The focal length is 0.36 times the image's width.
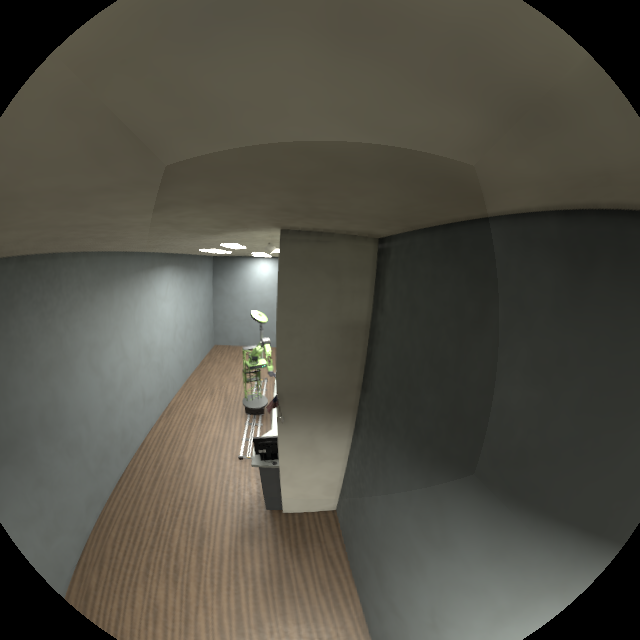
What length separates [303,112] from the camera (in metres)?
0.224

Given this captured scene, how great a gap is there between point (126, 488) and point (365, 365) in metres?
3.537

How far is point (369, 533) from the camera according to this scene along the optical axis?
115.6 centimetres

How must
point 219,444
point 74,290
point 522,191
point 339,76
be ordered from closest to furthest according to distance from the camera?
point 339,76
point 522,191
point 74,290
point 219,444

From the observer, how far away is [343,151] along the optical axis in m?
0.341

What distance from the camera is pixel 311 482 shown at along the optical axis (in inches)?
75.96

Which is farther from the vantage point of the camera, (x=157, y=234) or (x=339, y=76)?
(x=157, y=234)

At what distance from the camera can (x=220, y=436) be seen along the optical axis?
324.7 centimetres

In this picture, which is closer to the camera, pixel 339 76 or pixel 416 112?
pixel 339 76

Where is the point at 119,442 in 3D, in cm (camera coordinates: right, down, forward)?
(-285.7, 174.6, 201.3)

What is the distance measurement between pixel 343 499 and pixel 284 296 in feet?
7.110

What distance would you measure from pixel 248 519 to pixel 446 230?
3216 mm

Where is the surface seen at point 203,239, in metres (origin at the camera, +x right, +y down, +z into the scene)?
(-1.099, -0.759, 1.869)

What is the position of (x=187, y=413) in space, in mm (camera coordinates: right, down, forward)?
(-2559, 1806, 3640)

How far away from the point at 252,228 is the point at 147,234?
2.680 feet

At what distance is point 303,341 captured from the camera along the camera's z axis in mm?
1544

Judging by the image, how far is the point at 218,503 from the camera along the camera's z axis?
6.558 feet

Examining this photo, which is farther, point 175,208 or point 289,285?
point 289,285

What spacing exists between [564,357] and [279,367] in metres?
1.542

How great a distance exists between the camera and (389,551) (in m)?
0.835

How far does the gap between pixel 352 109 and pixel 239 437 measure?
13.375ft

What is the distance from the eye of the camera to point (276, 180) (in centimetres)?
51.1

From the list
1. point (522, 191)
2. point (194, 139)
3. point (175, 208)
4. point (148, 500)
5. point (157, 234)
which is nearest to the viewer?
point (194, 139)
